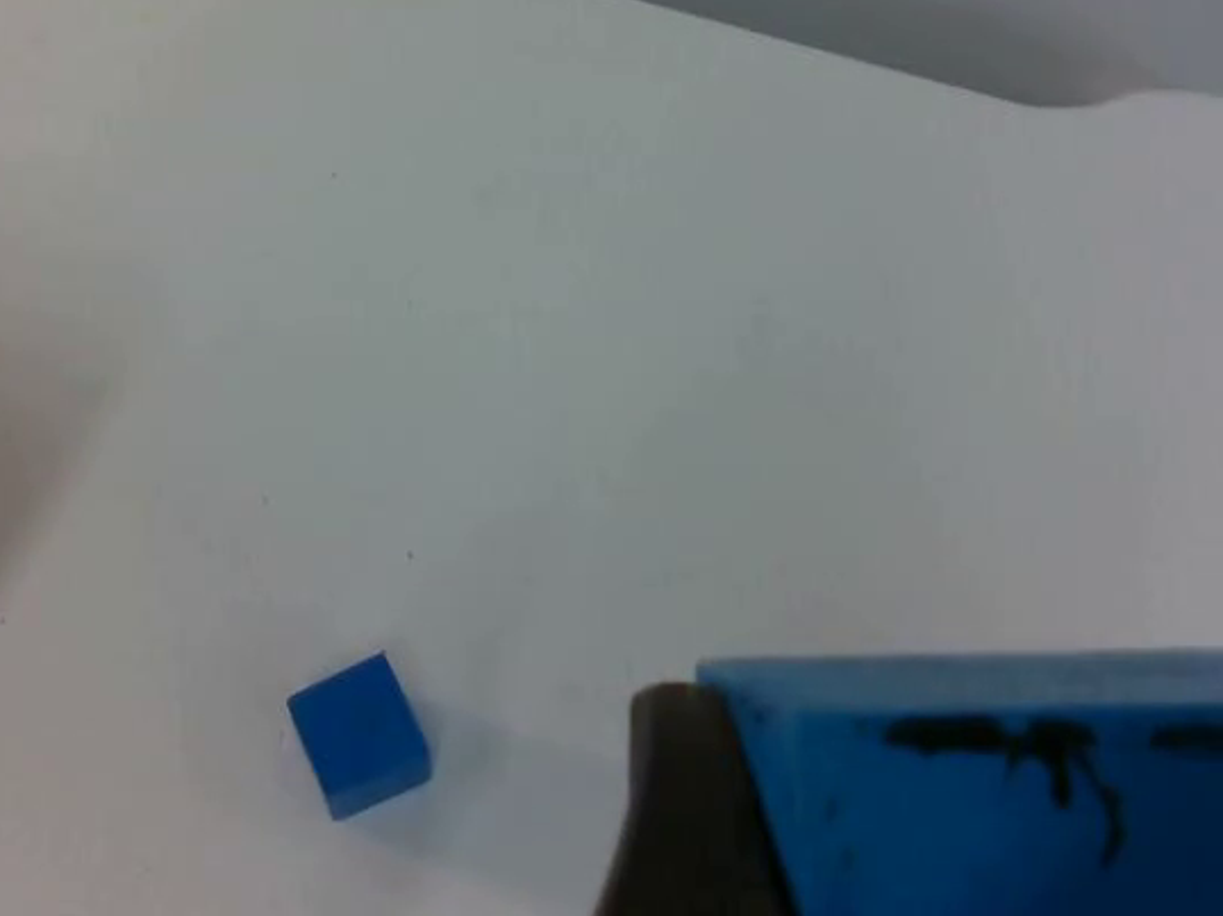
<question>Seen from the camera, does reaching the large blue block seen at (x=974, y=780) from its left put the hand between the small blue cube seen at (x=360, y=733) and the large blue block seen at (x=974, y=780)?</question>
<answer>yes</answer>
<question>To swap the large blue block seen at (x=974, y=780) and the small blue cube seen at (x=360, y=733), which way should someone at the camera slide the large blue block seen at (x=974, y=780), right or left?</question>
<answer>left</answer>
